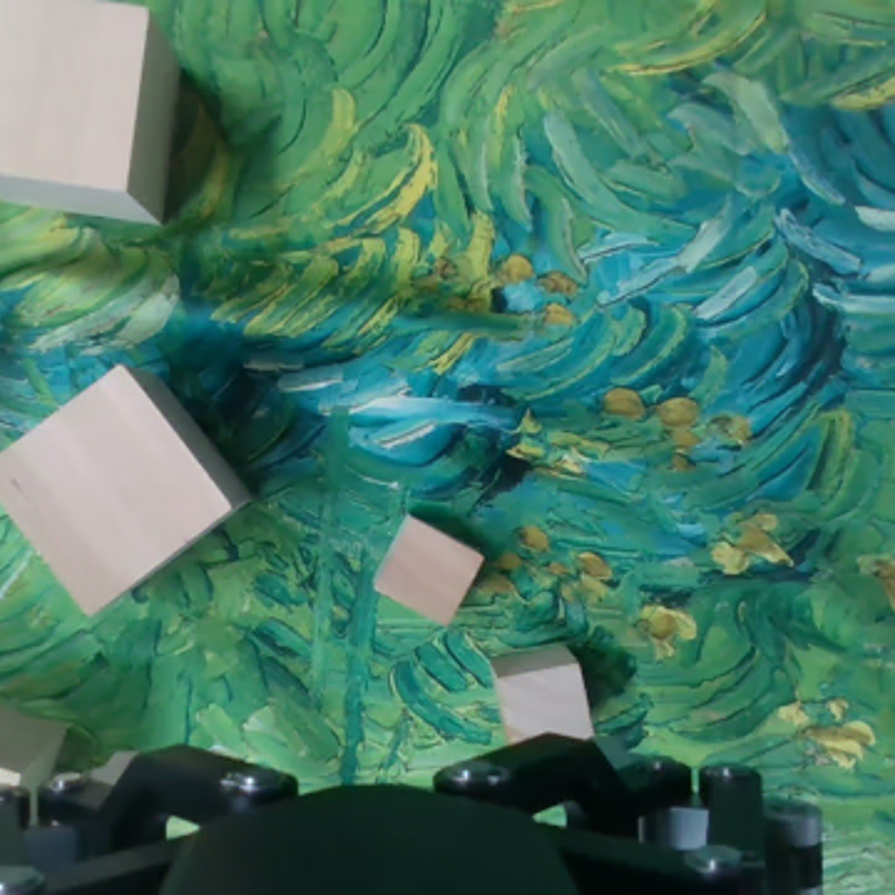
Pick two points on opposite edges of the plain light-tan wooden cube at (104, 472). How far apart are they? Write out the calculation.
Actual size ≈ 6.0 cm
Edges: (58, 412), (170, 558)
Apparent size = √((170 - 58)² + (558 - 412)²) = 184 px
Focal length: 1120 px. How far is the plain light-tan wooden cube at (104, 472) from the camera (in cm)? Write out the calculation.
Depth = focal length · actual size / apparent size = 1120 · 6.0 / 184 = 36.5 cm
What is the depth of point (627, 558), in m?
0.425
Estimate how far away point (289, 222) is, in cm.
42.2
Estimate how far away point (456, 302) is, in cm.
42.3
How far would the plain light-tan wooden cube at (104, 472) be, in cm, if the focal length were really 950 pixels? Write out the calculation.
Depth = focal length · actual size / apparent size = 950 · 6.0 / 184 = 31.0 cm
